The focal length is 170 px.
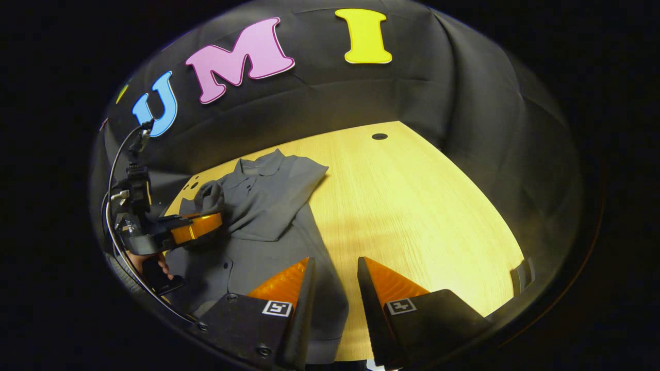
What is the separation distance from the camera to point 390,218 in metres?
0.260

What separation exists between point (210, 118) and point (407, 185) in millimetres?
680

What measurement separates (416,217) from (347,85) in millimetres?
497

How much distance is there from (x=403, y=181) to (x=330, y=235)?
0.194m

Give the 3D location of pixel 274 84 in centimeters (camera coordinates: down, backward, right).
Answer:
(-38.2, -40.1, -17.9)

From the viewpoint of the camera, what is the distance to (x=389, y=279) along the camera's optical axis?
0.321ft

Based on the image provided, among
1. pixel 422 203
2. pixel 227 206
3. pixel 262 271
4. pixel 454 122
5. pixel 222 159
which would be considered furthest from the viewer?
pixel 222 159

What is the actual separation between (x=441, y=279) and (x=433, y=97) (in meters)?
0.670

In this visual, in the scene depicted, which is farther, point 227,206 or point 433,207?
point 227,206

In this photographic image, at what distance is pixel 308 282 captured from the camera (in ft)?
0.327

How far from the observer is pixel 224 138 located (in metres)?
0.539

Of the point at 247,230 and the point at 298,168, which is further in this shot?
the point at 298,168

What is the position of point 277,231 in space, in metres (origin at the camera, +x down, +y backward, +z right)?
(0.083, -0.275, -0.094)

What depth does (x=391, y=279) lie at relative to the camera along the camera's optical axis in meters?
0.097

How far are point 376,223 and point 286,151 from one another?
445mm

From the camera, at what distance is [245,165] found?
528 mm

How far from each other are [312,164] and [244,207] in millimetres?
202

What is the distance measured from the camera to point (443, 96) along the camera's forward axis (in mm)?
427

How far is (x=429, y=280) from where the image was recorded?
16.2 centimetres

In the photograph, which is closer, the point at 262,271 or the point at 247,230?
the point at 262,271

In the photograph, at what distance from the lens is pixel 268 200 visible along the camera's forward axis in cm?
34.3

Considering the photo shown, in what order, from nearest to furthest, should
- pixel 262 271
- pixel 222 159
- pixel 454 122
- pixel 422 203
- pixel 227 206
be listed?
pixel 262 271, pixel 422 203, pixel 227 206, pixel 454 122, pixel 222 159

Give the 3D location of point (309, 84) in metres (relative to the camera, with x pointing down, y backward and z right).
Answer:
(-0.384, -0.427, -0.070)
